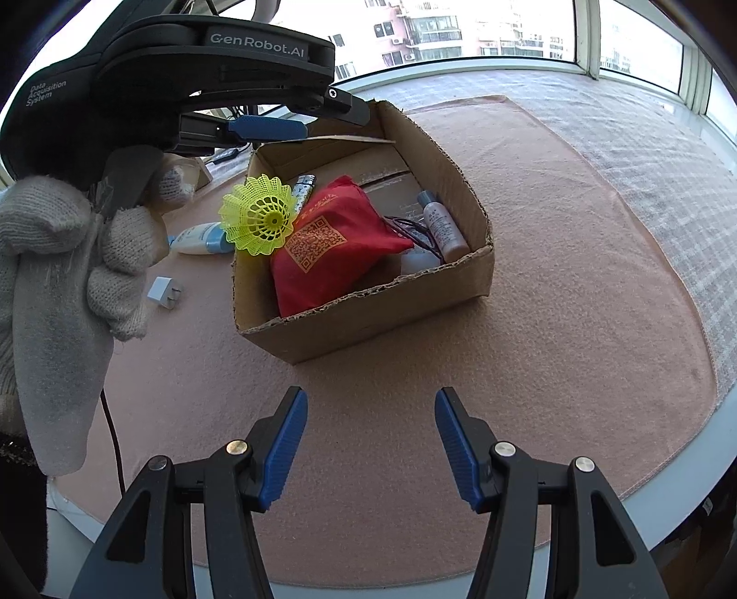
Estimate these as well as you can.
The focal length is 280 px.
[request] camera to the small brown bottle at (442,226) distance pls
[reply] 19.6 centimeters.
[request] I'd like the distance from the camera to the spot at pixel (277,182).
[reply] 18.8 centimeters.
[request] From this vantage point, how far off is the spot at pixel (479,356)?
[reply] 17.9 centimeters.
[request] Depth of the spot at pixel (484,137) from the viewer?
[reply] 27.7 centimeters.
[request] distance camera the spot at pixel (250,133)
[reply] 13.6 centimeters.
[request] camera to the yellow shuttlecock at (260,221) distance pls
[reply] 19.4 centimeters.
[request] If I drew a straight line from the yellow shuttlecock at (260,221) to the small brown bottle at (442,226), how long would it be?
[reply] 13.6 centimeters.
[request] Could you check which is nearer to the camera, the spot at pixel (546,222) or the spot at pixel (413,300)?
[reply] The spot at pixel (413,300).
